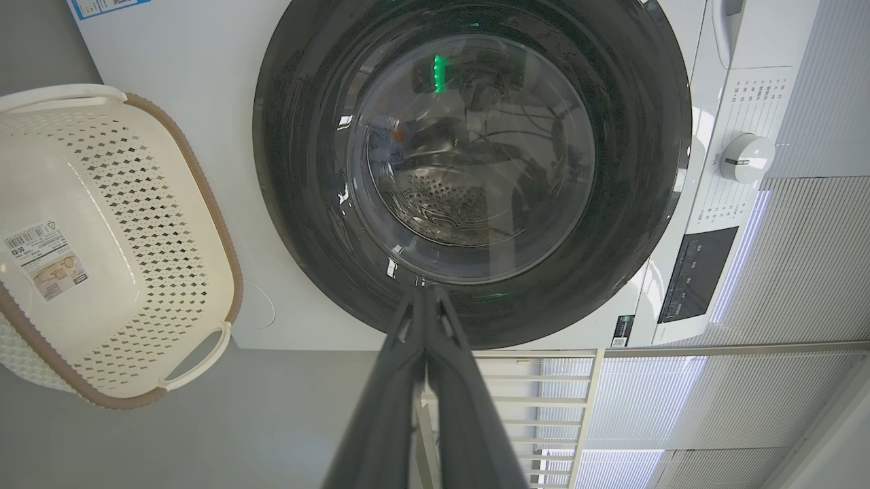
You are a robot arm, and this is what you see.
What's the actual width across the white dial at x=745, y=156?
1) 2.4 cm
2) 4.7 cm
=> 2)
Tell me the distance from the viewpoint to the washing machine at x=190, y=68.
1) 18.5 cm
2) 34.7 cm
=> 2)
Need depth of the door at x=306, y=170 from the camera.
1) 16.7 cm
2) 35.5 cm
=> 2)
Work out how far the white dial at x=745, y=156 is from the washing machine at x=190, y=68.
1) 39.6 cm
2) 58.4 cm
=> 2)
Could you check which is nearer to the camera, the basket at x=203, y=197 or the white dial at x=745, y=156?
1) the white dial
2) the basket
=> 1)
